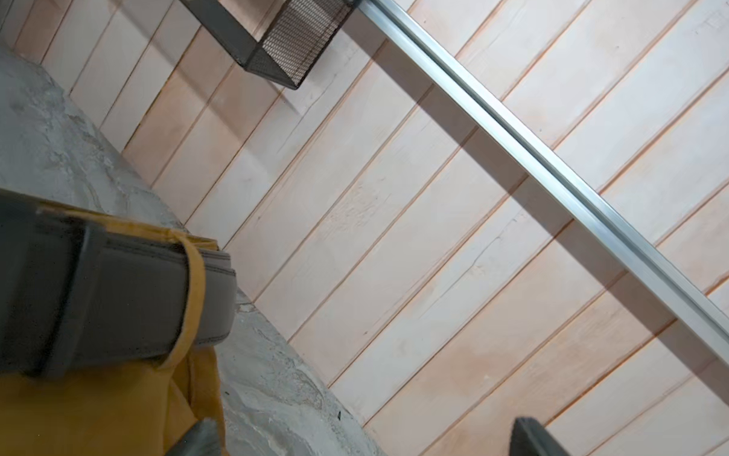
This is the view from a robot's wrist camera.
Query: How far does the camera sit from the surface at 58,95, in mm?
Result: Approx. 590 millimeters
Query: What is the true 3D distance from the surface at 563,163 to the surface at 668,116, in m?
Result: Approx. 0.119 meters
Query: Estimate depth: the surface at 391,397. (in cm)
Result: Approx. 52.3 centimeters
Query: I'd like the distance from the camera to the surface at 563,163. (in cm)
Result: Approx. 40.4 centimeters
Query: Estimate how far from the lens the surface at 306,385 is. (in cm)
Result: Approx. 51.2 centimeters
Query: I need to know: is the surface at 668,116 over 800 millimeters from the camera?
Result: No
